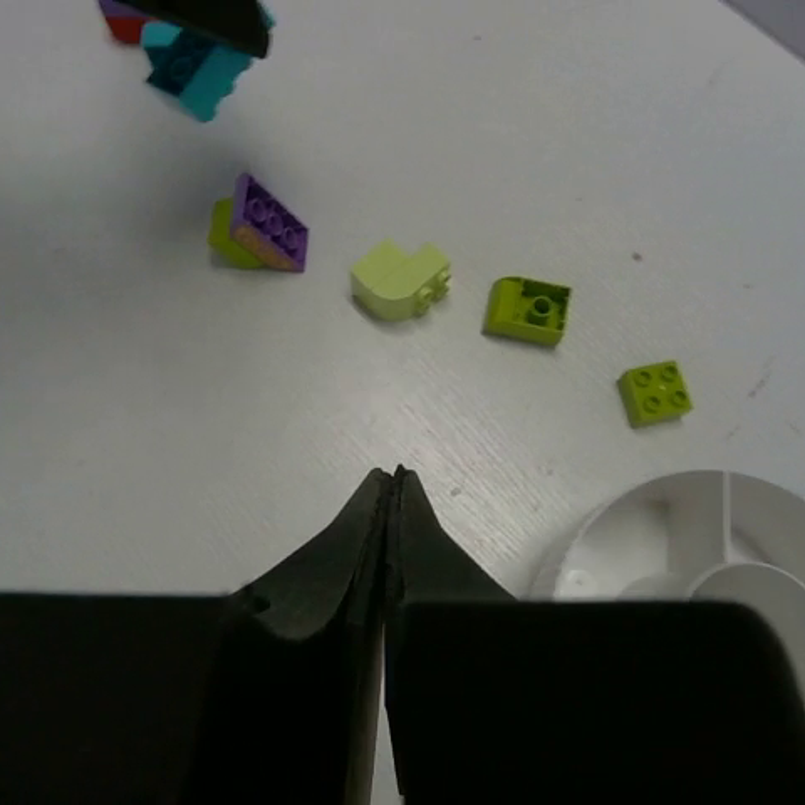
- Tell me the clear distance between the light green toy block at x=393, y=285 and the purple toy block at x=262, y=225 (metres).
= 0.04
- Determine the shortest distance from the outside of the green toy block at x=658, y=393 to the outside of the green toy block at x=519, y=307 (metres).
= 0.04
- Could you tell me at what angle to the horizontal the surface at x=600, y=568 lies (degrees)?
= 5
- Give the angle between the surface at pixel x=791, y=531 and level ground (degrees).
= 79
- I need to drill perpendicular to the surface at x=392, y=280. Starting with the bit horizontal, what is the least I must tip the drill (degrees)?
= 84
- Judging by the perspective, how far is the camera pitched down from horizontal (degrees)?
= 72
